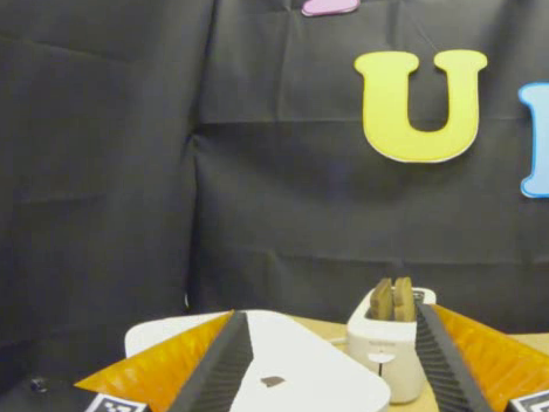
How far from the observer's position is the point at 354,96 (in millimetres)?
928

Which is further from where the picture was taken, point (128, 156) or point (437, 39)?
point (128, 156)

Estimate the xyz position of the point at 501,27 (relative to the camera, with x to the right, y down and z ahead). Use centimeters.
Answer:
(58.7, -51.7, 73.6)

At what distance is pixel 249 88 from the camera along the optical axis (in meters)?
1.068

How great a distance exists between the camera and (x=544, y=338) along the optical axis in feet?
2.026

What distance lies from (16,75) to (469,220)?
3.741ft

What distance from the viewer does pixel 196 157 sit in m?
1.150

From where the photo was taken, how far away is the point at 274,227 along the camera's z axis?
1.034 metres

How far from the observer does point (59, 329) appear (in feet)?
2.655

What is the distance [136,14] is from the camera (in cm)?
90.6

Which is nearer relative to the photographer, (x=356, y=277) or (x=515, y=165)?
(x=515, y=165)

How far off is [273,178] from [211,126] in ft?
0.930

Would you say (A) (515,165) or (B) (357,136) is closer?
(A) (515,165)

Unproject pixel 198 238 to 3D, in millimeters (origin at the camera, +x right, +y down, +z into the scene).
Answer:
(-234, 116, 1131)

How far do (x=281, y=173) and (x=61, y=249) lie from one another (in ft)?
2.083

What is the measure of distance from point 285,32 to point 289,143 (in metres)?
0.400

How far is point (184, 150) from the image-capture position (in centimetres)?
116.2
